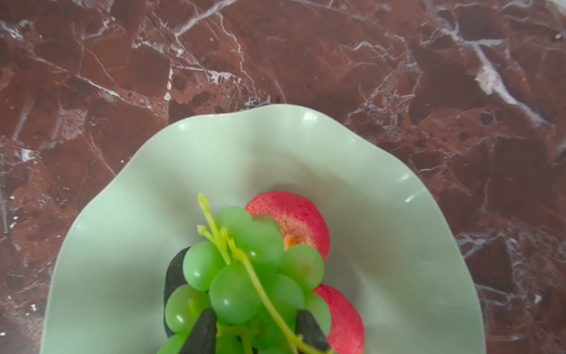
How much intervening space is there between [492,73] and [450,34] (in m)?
0.047

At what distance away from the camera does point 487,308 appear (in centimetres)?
22.1

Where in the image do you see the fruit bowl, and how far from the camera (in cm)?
[397, 237], 17.3 cm

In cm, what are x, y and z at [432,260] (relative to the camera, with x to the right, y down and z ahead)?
(8.3, 4.4, 16.4)

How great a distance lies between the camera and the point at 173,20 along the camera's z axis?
228 millimetres

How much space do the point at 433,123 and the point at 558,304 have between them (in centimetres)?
15.3

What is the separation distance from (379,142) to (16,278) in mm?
299

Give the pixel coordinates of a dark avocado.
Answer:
(175,271)

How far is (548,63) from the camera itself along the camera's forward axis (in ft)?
0.861

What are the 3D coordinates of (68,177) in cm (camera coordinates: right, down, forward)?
(-17.2, 0.0, 19.7)

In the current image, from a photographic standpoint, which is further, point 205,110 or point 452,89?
point 452,89

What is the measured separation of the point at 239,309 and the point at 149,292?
0.388ft

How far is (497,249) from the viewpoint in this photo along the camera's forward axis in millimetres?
230

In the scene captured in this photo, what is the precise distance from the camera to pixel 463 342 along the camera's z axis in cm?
15.7

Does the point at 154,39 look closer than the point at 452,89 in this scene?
Yes

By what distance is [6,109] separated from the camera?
7.82 inches

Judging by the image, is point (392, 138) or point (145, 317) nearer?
point (145, 317)

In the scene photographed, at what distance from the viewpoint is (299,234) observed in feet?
0.515

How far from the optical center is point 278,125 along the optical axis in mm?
164

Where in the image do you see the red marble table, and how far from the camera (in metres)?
[252, 31], 0.236 metres
